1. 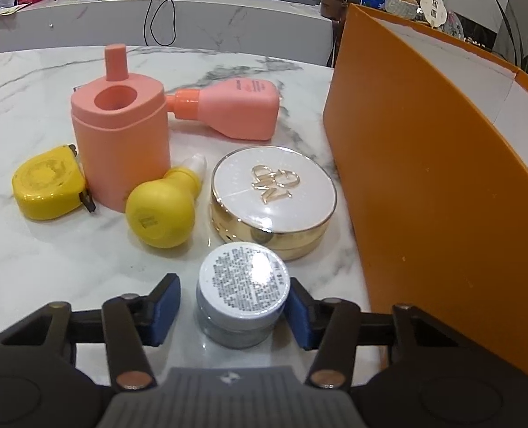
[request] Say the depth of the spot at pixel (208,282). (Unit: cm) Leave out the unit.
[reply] 11.7
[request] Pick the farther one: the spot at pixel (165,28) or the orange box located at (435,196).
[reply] spot at pixel (165,28)
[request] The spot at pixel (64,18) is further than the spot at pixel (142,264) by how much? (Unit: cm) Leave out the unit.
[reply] 91.9
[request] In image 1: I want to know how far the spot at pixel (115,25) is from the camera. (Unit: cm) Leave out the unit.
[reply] 112.3
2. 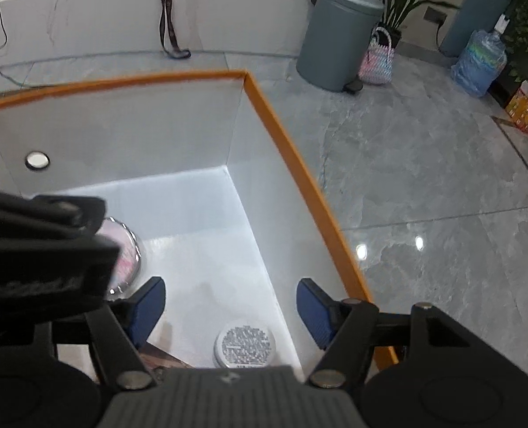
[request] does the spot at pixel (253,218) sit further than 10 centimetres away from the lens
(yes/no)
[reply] yes
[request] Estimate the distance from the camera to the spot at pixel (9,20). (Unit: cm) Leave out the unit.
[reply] 77.8
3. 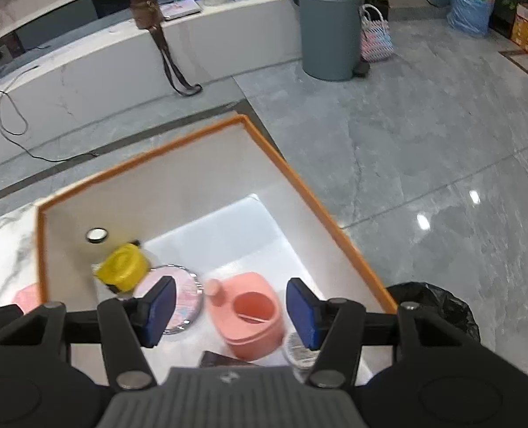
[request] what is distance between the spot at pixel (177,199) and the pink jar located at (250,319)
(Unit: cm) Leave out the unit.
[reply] 15.0
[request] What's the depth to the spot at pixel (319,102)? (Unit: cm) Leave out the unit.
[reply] 113.0
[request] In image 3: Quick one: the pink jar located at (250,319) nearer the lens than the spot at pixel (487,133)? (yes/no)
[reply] yes
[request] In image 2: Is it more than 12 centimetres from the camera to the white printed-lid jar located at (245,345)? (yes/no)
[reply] yes
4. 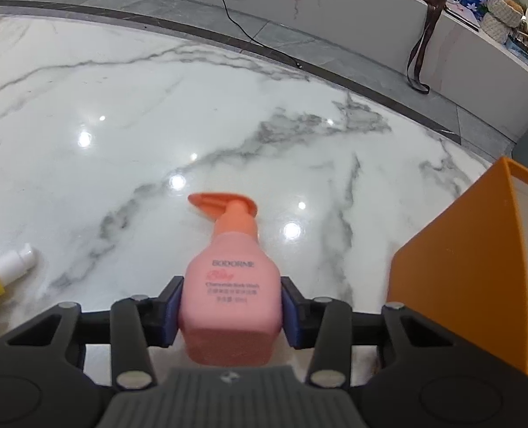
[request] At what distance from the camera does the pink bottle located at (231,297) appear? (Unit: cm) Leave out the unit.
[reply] 11.3
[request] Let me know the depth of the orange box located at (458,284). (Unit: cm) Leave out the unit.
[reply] 13.2
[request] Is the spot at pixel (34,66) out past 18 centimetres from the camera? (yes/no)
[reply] yes
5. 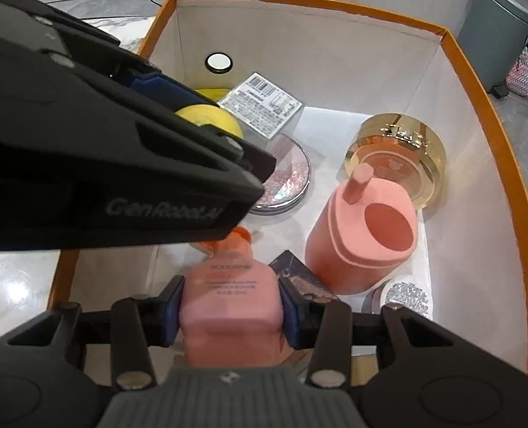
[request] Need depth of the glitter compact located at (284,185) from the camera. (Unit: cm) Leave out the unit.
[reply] 23.8
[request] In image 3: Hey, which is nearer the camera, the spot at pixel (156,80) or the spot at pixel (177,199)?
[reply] spot at pixel (177,199)
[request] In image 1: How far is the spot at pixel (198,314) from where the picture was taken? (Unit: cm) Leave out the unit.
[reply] 14.6
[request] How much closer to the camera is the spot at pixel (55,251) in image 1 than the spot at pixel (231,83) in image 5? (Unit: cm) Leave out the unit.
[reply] 10.8
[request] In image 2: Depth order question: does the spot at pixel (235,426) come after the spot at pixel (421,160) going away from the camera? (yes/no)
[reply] no
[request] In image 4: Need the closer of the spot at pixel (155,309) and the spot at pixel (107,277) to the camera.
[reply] spot at pixel (155,309)
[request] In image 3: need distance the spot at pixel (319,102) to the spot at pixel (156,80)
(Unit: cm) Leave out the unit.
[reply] 63.7
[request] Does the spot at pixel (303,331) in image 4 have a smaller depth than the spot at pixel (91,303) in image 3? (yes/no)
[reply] yes
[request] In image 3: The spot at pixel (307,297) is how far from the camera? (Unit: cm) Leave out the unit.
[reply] 11.2
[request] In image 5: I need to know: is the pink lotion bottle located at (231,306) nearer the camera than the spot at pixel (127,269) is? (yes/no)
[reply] yes
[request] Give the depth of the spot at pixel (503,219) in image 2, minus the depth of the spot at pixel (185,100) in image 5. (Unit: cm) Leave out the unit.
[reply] 90.0
